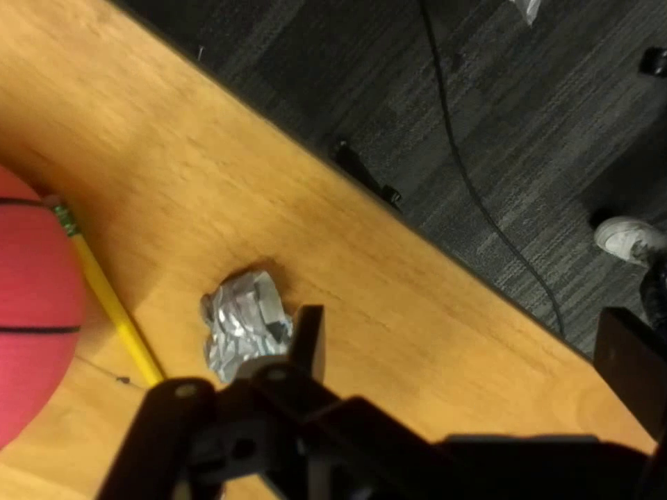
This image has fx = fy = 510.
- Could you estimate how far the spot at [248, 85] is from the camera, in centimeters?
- 108 centimeters
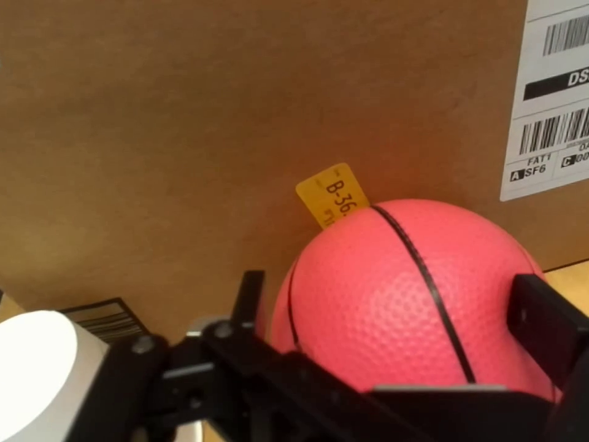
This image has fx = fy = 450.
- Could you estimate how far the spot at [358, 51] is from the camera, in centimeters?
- 16 centimeters
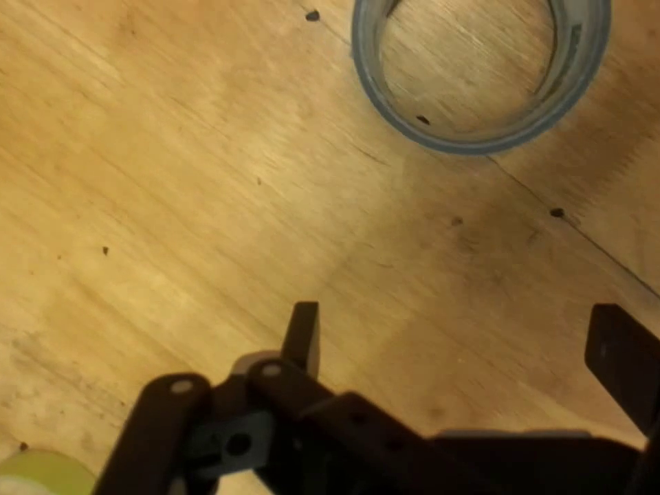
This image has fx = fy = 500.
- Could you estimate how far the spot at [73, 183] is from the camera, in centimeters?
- 27 centimeters
